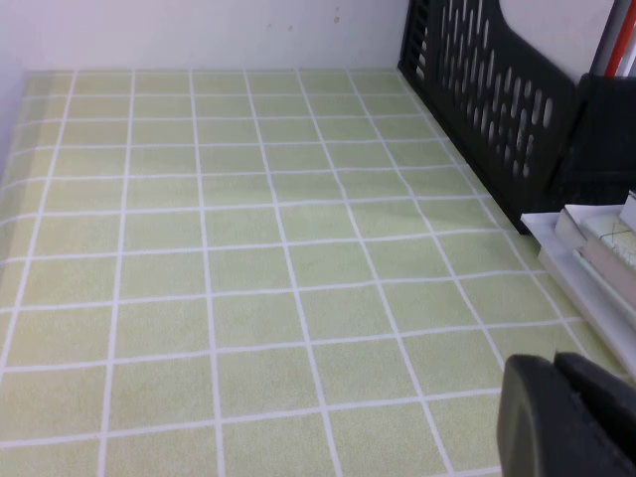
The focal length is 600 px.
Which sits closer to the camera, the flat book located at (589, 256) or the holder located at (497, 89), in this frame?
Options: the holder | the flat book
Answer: the flat book
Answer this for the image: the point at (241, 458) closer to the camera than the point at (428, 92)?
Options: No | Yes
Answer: Yes
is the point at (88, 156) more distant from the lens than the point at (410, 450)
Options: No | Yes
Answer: Yes
